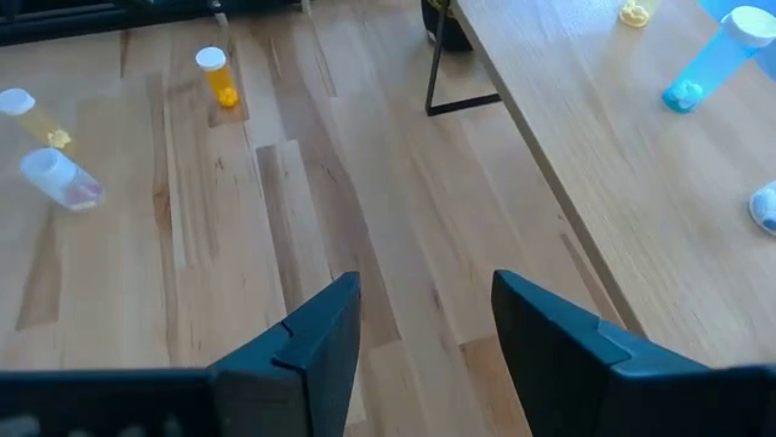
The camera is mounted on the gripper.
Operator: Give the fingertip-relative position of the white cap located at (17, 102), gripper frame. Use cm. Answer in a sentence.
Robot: For the tool tip to get to the white cap located at (17, 102), move it 32.5 cm to the left, 3.3 cm up and 23.9 cm forward.
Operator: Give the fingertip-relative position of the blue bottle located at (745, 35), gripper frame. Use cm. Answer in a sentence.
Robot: For the tool tip to get to the blue bottle located at (745, 35), move it 18.0 cm to the right, 7.5 cm up and 14.0 cm forward.
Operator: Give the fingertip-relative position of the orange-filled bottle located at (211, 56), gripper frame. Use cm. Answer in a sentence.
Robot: For the tool tip to get to the orange-filled bottle located at (211, 56), move it 19.2 cm to the left, 7.0 cm up and 31.7 cm forward.
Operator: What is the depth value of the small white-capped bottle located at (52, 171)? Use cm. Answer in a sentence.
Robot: The camera sees the small white-capped bottle located at (52, 171) at a depth of 31.8 cm.
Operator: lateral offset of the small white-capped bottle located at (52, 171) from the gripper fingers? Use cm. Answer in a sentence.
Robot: The left/right gap between the gripper fingers and the small white-capped bottle located at (52, 171) measures 29.2 cm to the left.
